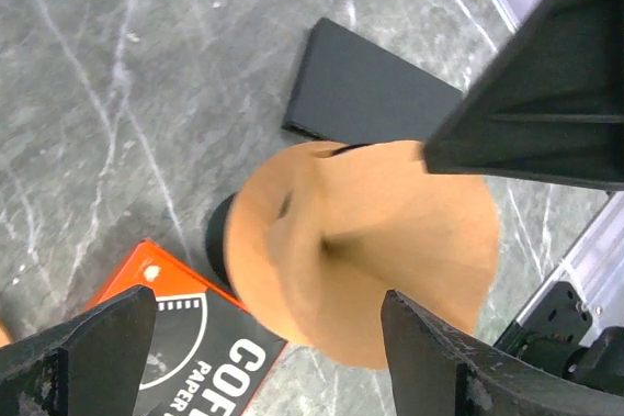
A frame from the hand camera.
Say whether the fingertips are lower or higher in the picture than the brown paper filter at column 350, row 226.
lower

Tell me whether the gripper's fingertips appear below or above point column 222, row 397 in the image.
above

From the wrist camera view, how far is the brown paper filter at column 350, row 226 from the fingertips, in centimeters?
10.2 centimetres

